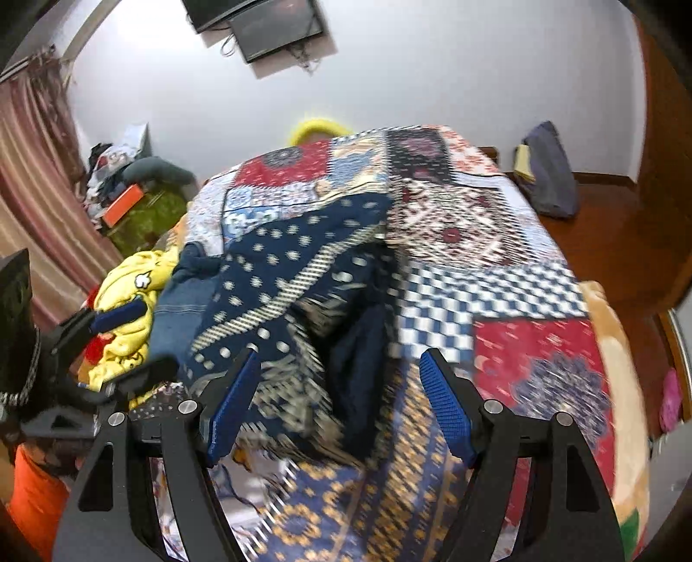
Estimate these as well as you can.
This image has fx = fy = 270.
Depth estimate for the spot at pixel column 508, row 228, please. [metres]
about 0.354 metres
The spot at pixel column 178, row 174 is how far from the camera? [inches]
about 51.2 inches
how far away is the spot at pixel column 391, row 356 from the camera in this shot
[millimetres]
about 241 millimetres
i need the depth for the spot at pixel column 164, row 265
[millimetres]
about 519 millimetres
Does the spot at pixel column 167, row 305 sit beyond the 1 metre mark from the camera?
nope
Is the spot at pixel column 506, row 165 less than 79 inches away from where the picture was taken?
yep
